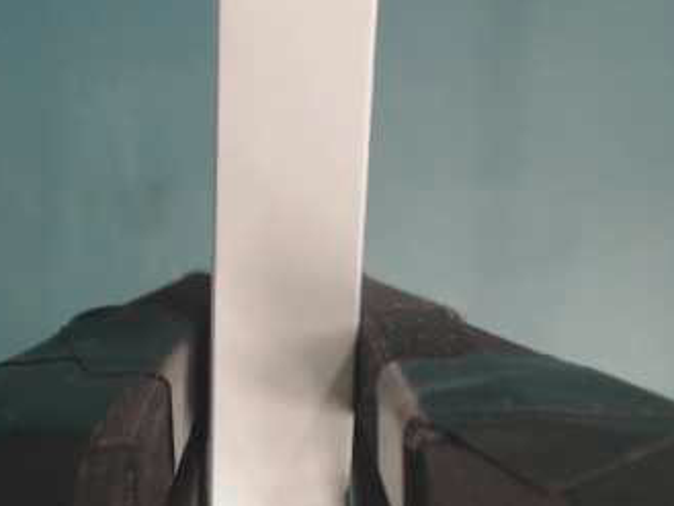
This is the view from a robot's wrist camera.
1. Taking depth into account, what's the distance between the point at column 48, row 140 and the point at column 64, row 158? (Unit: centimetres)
0.7 cm
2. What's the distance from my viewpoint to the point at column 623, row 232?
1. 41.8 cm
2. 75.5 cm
1.
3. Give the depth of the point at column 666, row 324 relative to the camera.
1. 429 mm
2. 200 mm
1.
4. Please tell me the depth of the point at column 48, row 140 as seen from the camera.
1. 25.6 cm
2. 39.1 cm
2.
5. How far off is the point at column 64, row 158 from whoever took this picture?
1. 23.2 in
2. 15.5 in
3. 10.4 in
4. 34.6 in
2.
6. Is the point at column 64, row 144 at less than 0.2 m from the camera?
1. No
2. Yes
1.
